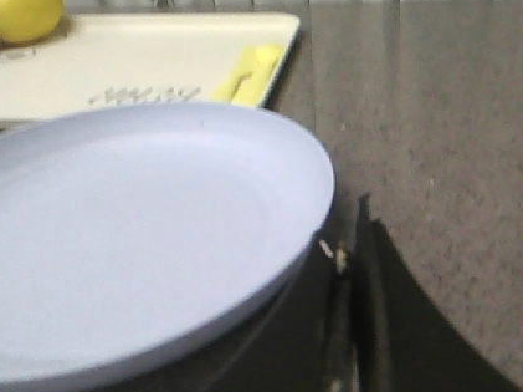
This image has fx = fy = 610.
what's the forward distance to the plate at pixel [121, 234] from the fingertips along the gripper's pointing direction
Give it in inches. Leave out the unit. 7.2
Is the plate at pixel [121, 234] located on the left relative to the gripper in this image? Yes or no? Yes.
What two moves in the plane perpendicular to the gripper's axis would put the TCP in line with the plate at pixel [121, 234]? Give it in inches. left 4.7, down 4.2
